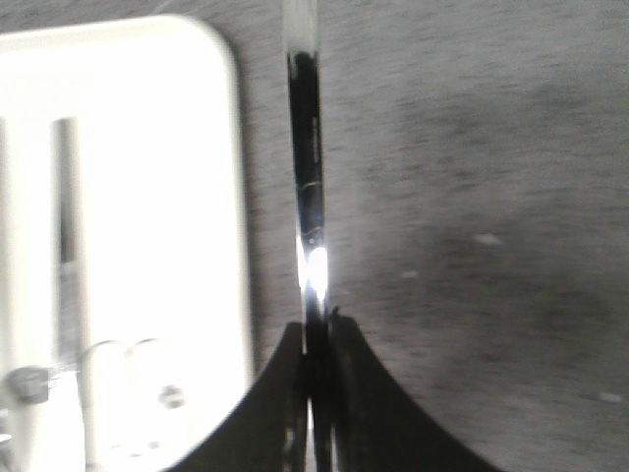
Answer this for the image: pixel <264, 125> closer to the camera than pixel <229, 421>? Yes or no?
No
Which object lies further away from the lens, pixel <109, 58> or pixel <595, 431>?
Pixel <109, 58>
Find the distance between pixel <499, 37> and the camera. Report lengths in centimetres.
22.8 cm
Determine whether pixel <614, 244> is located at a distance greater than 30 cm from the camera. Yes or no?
No
